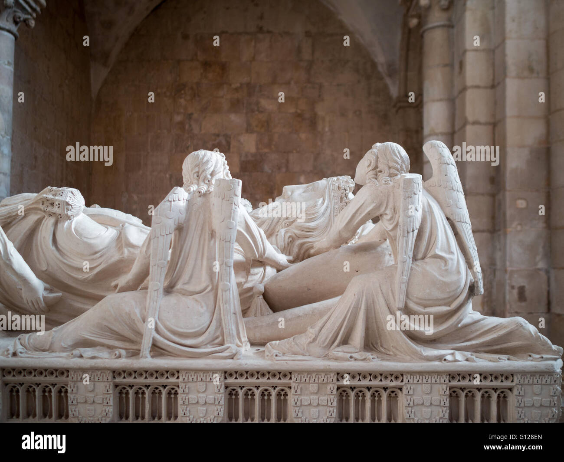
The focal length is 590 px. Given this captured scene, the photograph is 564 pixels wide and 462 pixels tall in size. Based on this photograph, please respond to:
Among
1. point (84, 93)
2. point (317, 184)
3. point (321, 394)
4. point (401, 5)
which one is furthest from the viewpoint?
point (84, 93)

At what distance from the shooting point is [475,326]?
3547 mm

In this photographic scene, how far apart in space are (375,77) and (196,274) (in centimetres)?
764

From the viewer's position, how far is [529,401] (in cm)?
338

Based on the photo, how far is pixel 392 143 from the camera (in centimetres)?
383

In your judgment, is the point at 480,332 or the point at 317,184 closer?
the point at 480,332

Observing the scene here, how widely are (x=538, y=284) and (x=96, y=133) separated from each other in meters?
7.52

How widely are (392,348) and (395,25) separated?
26.3 feet

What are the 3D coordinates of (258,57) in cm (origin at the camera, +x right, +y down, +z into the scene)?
(-41, -301, 1017)

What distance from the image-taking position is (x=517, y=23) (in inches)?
243

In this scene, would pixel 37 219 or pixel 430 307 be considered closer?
pixel 430 307

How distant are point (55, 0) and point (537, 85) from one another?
687cm

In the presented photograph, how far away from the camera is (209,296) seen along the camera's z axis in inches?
138

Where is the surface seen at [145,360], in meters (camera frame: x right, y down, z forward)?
(-0.78, 0.74, 3.34)

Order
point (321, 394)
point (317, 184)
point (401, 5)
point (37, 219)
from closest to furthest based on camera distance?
point (321, 394) → point (37, 219) → point (317, 184) → point (401, 5)

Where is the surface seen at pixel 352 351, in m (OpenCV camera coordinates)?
(0.41, 0.70, 3.40)

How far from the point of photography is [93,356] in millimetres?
3381

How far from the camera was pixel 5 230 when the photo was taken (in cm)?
443

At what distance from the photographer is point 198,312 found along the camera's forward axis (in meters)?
3.46

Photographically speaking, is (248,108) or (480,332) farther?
(248,108)

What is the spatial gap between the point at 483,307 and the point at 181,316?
3881 millimetres

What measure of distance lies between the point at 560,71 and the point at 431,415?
165 inches

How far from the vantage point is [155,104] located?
10141 millimetres
